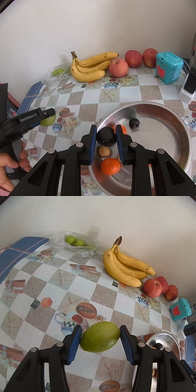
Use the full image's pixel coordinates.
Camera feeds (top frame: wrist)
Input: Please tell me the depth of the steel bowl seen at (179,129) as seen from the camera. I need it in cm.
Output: ~14.0cm
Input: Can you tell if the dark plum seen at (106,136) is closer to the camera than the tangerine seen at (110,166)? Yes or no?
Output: yes
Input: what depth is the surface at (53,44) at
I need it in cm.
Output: ~42.0cm
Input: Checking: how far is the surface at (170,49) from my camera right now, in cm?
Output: ~29.8cm
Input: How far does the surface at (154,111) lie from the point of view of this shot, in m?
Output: ~0.196m
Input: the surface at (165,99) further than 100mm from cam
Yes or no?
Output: yes
